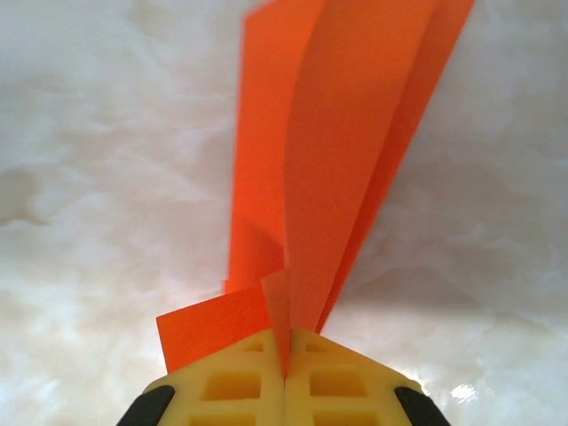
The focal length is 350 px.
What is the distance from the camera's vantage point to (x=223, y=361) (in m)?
0.07

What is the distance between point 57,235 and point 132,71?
3.16 inches

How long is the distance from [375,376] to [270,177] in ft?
0.27

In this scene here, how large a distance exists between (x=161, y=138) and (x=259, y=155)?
0.140 ft

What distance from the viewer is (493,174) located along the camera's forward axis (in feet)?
0.39

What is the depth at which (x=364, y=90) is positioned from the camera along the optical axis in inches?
4.87

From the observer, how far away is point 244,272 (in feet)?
0.45

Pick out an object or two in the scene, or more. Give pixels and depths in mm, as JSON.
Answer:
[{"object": "paper plane", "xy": [337, 169], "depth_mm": 127}]

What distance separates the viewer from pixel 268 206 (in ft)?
0.43

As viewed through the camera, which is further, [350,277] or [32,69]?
[32,69]

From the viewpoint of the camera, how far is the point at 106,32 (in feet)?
0.47

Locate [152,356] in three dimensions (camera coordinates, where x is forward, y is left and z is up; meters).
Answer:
(0.150, 0.057, -0.060)

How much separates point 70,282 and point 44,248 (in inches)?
0.80

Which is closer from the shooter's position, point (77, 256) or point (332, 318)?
point (332, 318)

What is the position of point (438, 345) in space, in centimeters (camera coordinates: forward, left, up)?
(12.5, -5.6, -4.6)

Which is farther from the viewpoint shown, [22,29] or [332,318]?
[22,29]

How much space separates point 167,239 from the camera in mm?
145

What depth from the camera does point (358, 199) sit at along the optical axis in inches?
4.96
